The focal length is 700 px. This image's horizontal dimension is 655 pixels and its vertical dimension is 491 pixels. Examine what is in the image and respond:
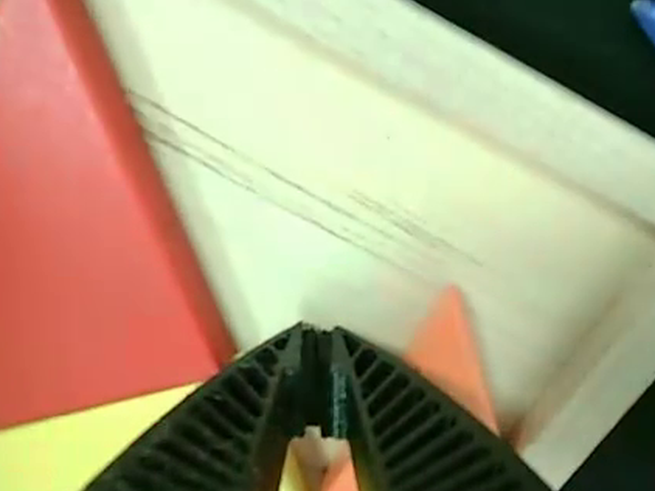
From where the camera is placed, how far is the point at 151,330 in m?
0.125

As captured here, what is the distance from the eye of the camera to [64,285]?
0.403 ft

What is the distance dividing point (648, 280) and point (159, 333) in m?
0.084

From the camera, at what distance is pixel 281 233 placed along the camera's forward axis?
0.121 metres

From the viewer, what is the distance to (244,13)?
0.107 metres

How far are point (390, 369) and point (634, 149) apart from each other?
0.051 m

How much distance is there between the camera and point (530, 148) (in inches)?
4.18

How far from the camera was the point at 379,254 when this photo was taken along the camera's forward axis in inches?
4.75

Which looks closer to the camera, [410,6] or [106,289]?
[410,6]

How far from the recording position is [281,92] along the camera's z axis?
0.364ft

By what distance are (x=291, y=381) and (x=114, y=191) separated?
1.64 inches

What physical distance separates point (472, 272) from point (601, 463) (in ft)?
0.157

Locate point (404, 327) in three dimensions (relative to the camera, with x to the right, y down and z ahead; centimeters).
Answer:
(1.4, 1.5, 12.6)

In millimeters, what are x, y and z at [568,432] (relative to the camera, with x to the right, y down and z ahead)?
(44, 34, 126)

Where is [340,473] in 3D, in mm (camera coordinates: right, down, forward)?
(3, 44, 136)

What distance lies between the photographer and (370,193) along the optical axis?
0.381 ft

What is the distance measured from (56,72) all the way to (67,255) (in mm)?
30

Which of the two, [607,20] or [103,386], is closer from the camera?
[607,20]

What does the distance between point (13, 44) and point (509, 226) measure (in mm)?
81

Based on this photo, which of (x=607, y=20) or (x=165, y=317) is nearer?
(x=607, y=20)

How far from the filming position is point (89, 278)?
0.400 ft
